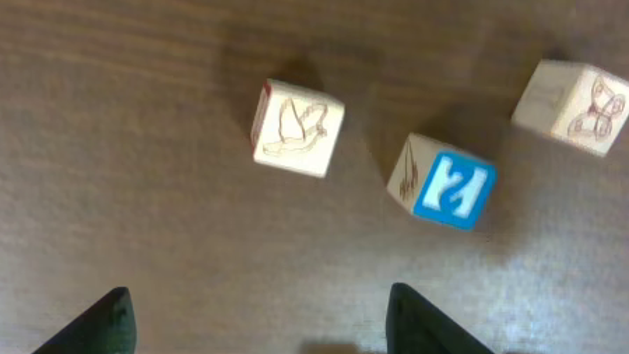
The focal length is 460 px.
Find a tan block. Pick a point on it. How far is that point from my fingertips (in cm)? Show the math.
Where the fingertips would meet: pixel (258, 310), depth ≈ 9.5 cm
Tan block: pixel (577, 100), depth ≈ 18.6 cm
Ahead = object depth - fingertip depth = 18.6 - 9.5 = 9.1 cm
Right of the fingertips ≈ 13.1 cm
Down from the fingertips ≈ -5.4 cm
Distance = sqrt(ahead^2 + right^2 + down^2) = sqrt(9.1^2 + 13.1^2 + (-5.4)^2) = 16.8 cm
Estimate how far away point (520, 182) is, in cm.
22.8
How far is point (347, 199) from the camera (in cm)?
22.1
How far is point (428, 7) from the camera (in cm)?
20.2
